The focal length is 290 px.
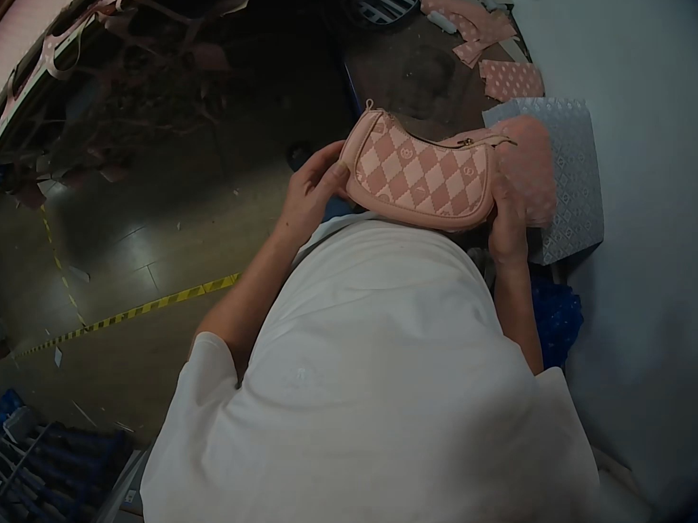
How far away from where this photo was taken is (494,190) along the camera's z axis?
1.060 feet

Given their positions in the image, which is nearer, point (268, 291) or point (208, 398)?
point (208, 398)

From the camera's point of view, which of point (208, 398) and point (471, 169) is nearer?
point (208, 398)

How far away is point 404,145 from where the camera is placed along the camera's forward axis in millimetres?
324

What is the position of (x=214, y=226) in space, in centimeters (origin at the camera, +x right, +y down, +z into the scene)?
(-64.4, -17.2, 128.7)

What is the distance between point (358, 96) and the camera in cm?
69.7

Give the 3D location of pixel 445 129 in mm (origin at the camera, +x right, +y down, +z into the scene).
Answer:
(265, -365, 717)

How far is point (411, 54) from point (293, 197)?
1.968ft

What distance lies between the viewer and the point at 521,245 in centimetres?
33.3

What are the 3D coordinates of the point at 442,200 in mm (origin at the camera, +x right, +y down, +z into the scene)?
(115, -75, 340)

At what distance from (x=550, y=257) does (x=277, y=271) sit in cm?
66.9

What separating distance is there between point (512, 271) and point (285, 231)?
11.63 inches

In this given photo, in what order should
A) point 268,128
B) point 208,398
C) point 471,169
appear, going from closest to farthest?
point 208,398 → point 471,169 → point 268,128

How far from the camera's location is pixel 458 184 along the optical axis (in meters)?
0.330

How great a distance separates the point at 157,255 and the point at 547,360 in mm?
1782

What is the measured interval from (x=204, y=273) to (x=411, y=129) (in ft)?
3.978

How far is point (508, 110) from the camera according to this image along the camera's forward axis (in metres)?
0.564

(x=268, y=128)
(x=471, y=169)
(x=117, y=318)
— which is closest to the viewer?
(x=471, y=169)

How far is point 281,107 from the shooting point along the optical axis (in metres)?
1.166

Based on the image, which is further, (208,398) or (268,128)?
(268,128)

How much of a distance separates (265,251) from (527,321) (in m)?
0.364

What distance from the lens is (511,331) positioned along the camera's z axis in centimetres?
34.5

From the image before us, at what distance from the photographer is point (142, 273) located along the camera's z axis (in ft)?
4.593
